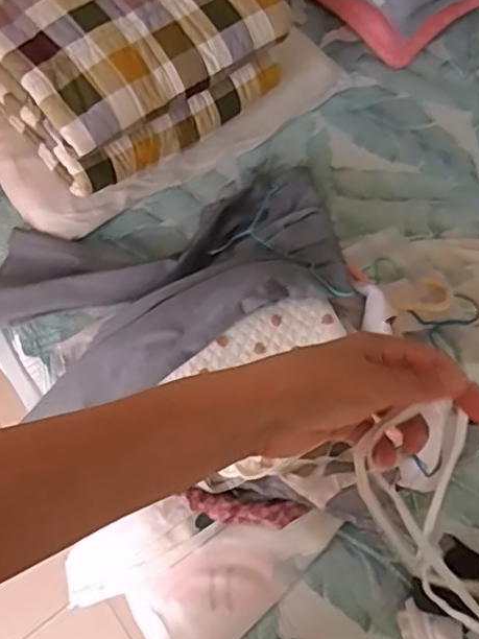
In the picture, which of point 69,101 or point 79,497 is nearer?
point 79,497

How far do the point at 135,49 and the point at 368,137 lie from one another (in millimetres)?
493

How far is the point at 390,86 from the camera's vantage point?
4.317 feet

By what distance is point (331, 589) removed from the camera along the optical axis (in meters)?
0.874

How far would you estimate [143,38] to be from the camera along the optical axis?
1.021 m

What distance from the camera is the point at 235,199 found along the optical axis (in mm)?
1130

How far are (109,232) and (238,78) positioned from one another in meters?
0.359

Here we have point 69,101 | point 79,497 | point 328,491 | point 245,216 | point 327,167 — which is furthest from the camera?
point 327,167

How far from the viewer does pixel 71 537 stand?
334 mm

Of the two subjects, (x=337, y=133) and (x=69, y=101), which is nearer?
(x=69, y=101)

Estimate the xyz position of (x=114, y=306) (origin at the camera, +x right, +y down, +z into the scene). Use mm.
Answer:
(-208, -23, 1080)

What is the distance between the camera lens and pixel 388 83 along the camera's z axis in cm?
131.9

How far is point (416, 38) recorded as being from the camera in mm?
1331

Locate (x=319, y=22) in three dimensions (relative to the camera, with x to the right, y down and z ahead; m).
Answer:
(0.182, -0.673, 1.437)

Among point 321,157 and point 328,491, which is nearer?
point 328,491

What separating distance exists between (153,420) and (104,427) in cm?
2.6

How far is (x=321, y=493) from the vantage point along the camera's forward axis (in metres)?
0.834

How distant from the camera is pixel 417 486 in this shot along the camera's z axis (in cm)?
86.8

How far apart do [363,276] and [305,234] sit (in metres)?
0.113

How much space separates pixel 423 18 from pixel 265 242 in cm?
62.4

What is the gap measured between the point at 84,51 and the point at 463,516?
0.892 meters

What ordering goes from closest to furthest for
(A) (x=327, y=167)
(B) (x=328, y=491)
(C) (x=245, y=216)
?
(B) (x=328, y=491)
(C) (x=245, y=216)
(A) (x=327, y=167)

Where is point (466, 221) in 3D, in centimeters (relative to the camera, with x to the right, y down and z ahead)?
(41.5, -17.9, 116.2)
